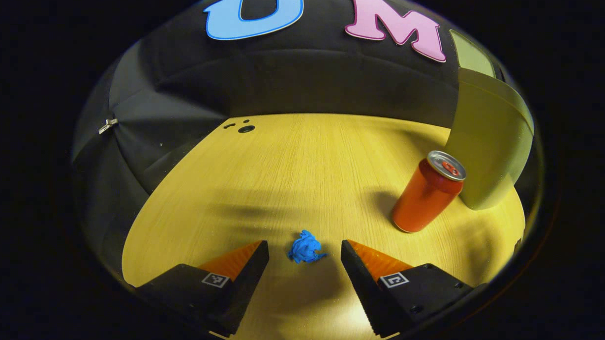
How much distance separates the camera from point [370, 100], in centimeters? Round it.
Depth: 44 centimeters.
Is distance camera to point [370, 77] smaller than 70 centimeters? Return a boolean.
true
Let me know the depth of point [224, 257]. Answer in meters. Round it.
0.10 meters, roughly.
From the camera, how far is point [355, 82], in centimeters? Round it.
39 centimeters from the camera.
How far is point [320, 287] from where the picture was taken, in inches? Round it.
Roughly 5 inches.
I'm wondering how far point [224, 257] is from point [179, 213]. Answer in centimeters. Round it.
Estimated: 19 centimeters.
